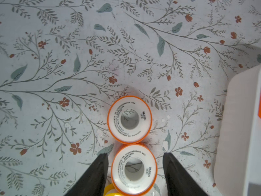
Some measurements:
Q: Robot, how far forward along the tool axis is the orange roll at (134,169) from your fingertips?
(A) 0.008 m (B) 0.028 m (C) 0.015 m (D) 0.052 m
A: D
